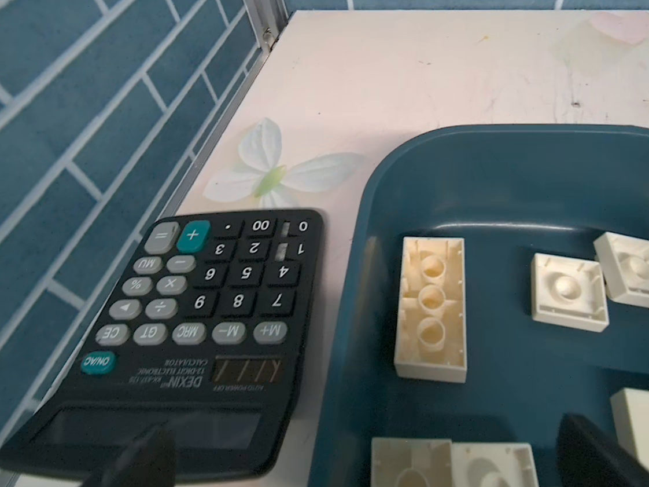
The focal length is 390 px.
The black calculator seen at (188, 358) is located 4.9 inches from the end effector's fingertips.
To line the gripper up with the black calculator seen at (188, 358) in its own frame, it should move 3.3 inches to the left and 2.3 inches down.
